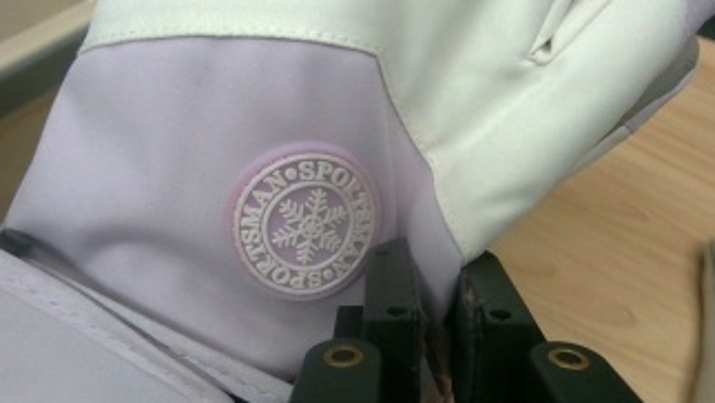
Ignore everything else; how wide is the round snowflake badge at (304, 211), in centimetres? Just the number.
2.7

